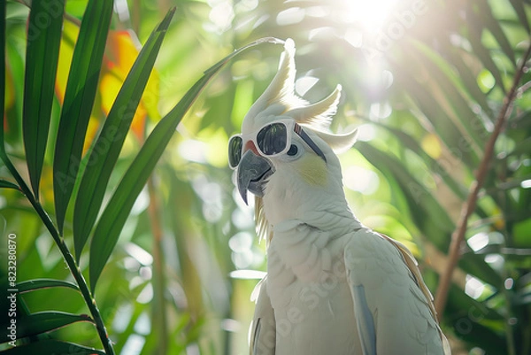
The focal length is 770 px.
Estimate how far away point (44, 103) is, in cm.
54.3
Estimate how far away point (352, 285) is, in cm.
56.8
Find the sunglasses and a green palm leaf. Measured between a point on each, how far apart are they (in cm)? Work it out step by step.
Sunglasses: pixel (270, 141), depth ≈ 60.6 cm
Green palm leaf: pixel (144, 171), depth ≈ 56.2 cm
Gap across the image ≈ 9.5 cm
Depth gap = 60.6 − 56.2 = 4.4 cm
Total distance = √(gap across the image² + depth gap²) = √(9.5² + 4.4²) = 10.5 cm
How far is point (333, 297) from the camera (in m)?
0.58
